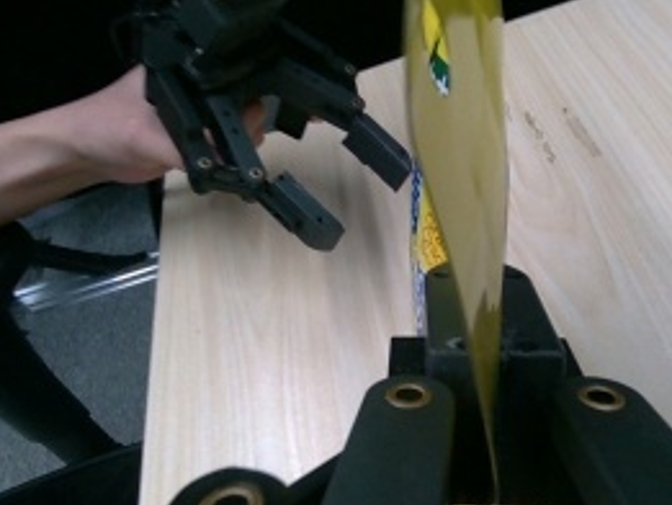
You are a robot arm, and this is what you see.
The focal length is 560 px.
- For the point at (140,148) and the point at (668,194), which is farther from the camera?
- the point at (140,148)
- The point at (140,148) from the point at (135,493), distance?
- 23 centimetres
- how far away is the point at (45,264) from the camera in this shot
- 136 centimetres
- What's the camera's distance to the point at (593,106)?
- 35 centimetres
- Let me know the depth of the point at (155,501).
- 29 centimetres
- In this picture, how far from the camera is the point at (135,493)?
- 40 centimetres
